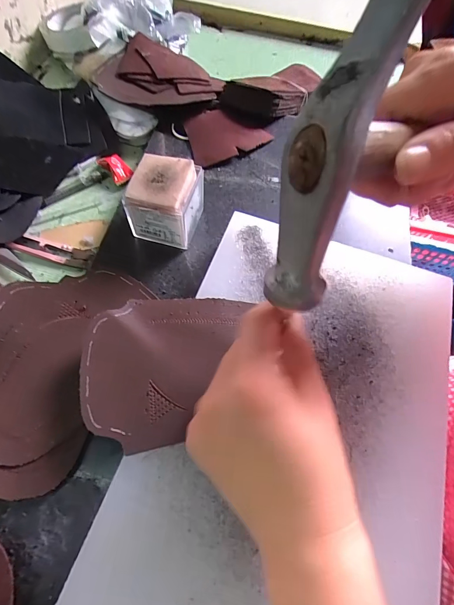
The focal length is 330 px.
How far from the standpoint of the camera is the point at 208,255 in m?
0.316

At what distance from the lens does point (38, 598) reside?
0.198m

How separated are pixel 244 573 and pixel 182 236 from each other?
0.807 ft

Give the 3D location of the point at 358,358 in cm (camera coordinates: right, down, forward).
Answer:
(9.8, 4.2, 24.7)

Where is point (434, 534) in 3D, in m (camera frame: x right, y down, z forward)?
(0.124, 0.139, 0.198)

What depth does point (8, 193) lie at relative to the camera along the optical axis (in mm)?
343

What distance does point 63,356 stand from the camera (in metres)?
0.251

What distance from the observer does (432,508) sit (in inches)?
8.06

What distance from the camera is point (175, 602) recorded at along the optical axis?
17.8cm

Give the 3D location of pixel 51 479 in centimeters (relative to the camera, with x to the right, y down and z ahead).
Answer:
(-11.6, 11.7, 21.9)

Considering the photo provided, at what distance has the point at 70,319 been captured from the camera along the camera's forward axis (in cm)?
26.8

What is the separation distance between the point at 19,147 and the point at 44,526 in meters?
0.377

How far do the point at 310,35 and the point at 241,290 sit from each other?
51.4cm

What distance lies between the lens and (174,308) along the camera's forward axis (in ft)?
0.835

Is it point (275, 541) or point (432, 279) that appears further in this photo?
point (432, 279)

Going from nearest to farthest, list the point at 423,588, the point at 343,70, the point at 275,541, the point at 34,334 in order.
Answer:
the point at 343,70 → the point at 275,541 → the point at 423,588 → the point at 34,334

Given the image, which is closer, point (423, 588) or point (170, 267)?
point (423, 588)

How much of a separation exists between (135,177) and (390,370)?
253mm

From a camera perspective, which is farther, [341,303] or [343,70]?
[341,303]

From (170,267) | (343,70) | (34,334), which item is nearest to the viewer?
(343,70)

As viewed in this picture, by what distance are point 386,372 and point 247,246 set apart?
0.481ft

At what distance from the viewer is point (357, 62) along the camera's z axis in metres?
0.101

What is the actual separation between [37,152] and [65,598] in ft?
1.324
